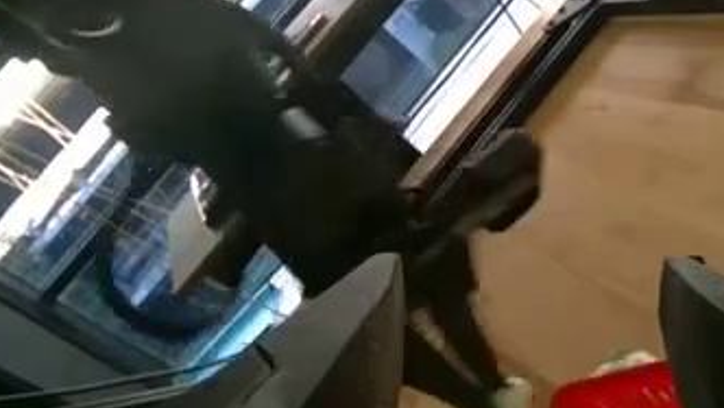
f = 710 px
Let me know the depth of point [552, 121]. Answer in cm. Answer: 68.3
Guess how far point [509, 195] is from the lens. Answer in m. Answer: 0.334
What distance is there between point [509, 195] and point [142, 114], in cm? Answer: 16.4
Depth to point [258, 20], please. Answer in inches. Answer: 12.3
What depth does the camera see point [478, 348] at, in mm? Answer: 300
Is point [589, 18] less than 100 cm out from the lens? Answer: yep
